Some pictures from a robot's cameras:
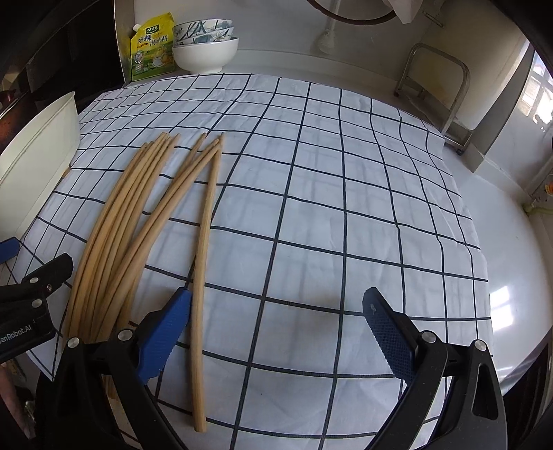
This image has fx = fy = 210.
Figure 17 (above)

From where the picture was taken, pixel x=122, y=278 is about 10.4 cm away.
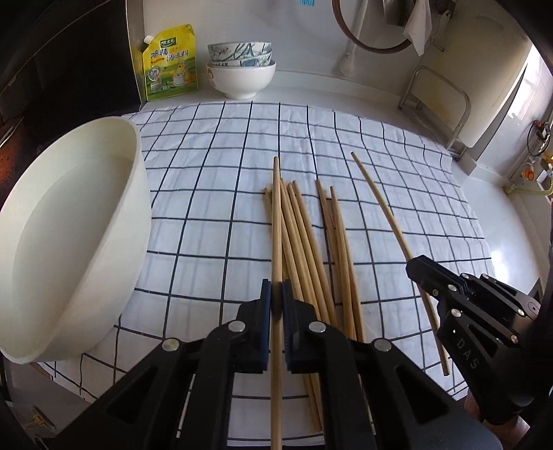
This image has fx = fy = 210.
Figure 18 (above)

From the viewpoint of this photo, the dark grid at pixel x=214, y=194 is 21.9 cm away.
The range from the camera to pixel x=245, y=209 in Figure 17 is 14.9 cm.
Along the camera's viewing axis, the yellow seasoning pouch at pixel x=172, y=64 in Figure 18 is 31.1 cm out.
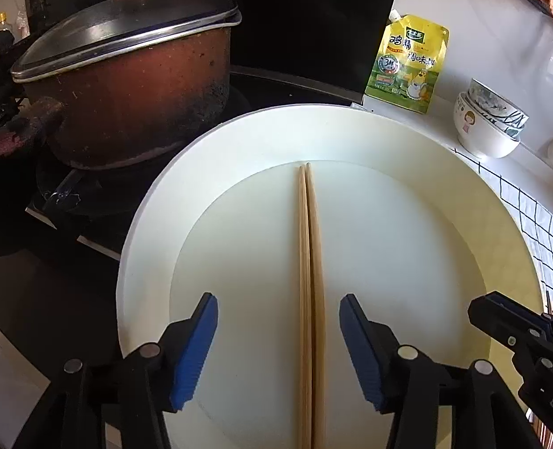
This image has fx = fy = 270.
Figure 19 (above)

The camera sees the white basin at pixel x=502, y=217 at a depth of 17.9 cm.
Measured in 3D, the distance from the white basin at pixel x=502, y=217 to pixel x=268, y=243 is 20.7 cm.
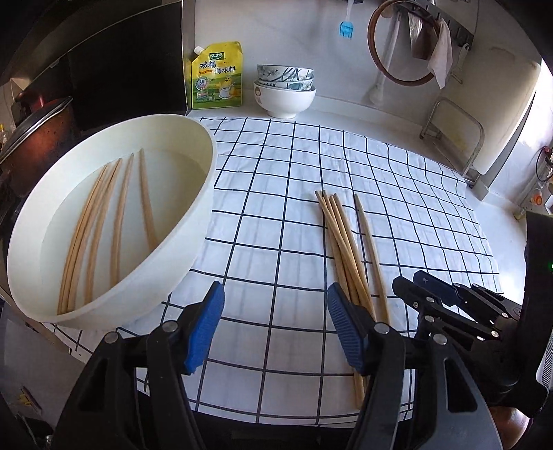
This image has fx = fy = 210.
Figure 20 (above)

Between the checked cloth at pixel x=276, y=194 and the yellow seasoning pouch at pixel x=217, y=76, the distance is 38.0 cm.
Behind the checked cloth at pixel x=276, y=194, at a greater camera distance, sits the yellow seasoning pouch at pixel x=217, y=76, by 13.1 cm.
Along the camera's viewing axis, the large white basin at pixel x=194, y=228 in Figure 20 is 14.6 cm out.
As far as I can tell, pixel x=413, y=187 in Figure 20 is 32.0 cm from the camera.
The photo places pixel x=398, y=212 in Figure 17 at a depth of 16.4 cm.
